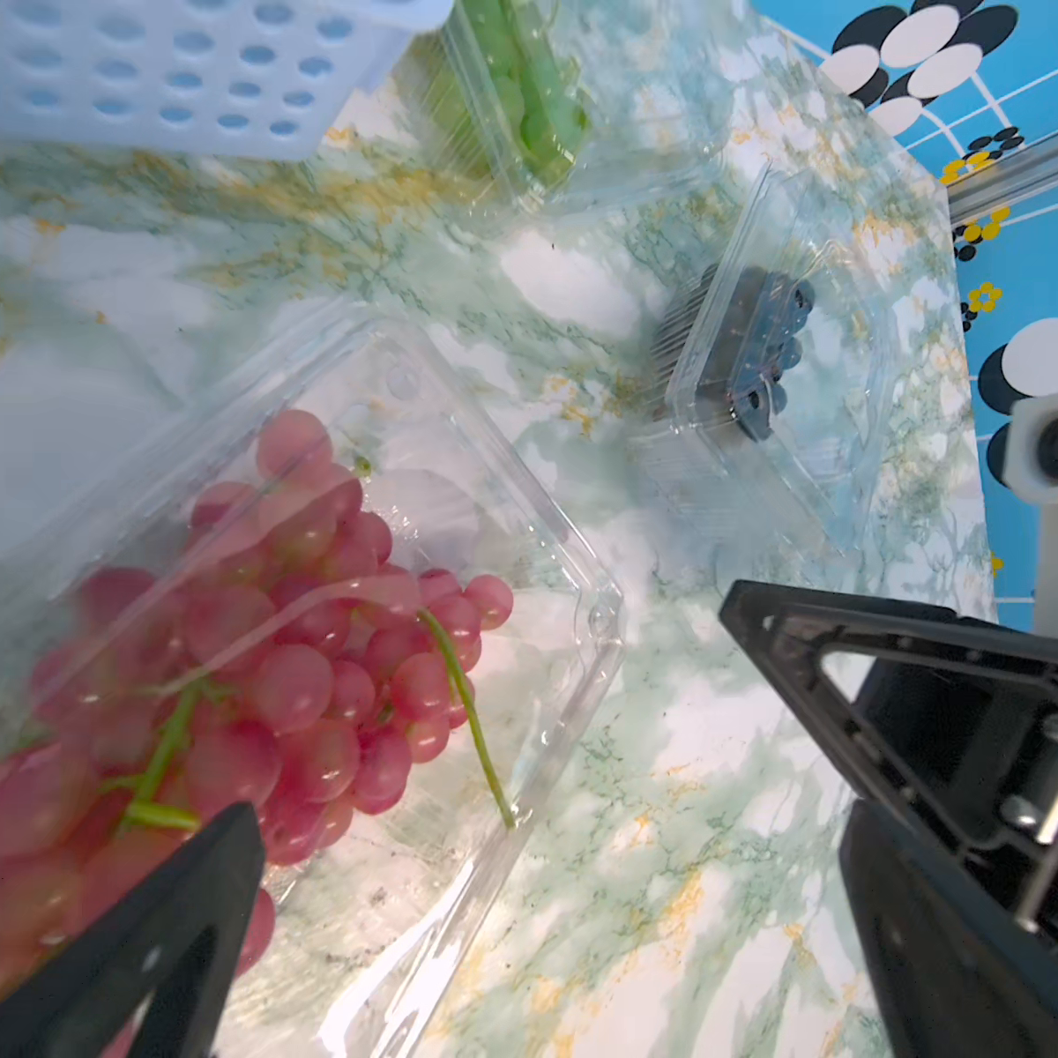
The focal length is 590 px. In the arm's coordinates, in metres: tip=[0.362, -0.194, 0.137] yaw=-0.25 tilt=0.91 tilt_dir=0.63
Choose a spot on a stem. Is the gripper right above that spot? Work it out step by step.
Stem: at (438, 633)
Spot straight below the gripper: (354, 751)
Error right in the picture ≈ 0.030 m
Error up in the picture ≈ 0.028 m
Picture right, in the arm's axes = (cos(yaw), sin(yaw)) = (cos(-0.25), sin(-0.25)) = (0.969, -0.247)
Picture up, in the arm's axes = (-sin(yaw), cos(yaw)) = (0.247, 0.969)
Move = error right * picture right + error up * picture up = 0.030 * (0.969, -0.247) + 0.028 * (0.247, 0.969) = (0.036, 0.020) m
Target = tip + move = (0.362, -0.194) + (0.036, 0.020) = (0.398, -0.174) m
Distance to move = sqrt(0.036^2 + 0.020^2) = 0.041 m
Lined up (within 0.02 m)? 0.041 >= 0.02, so no
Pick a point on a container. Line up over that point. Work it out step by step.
Container: at (15, 670)
Spot straight below the gripper: (354, 751)
Error right in the picture ≈ -0.070 m
Error up in the picture ≈ 0.020 m
Picture right, in the arm's axes = (cos(yaw), sin(yaw)) = (cos(-0.25), sin(-0.25)) = (0.969, -0.247)
Picture up, in the arm's axes = (-sin(yaw), cos(yaw)) = (0.247, 0.969)
Move = error right * picture right + error up * picture up = -0.070 * (0.969, -0.247) + 0.020 * (0.247, 0.969) = (-0.063, 0.037) m
Target = tip + move = (0.362, -0.194) + (-0.063, 0.037) = (0.299, -0.157) m
Distance to move = sqrt((-0.063)^2 + 0.037^2) = 0.073 m
Already lined up (within 0.02 m)? 0.073 >= 0.02, so no
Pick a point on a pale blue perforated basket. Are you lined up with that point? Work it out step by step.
Pale blue perforated basket: at (168, 75)
Spot straight below the gripper: (354, 751)
Error right in the picture ≈ -0.057 m
Error up in the picture ≈ 0.162 m
Picture right, in the arm's axes = (cos(yaw), sin(yaw)) = (cos(-0.25), sin(-0.25)) = (0.969, -0.247)
Picture up, in the arm's axes = (-sin(yaw), cos(yaw)) = (0.247, 0.969)
Move = error right * picture right + error up * picture up = -0.057 * (0.969, -0.247) + 0.162 * (0.247, 0.969) = (-0.015, 0.171) m
Target = tip + move = (0.362, -0.194) + (-0.015, 0.171) = (0.347, -0.023) m
Distance to move = sqrt((-0.015)^2 + 0.171^2) = 0.172 m
Lined up (within 0.02 m)? 0.172 >= 0.02, so no
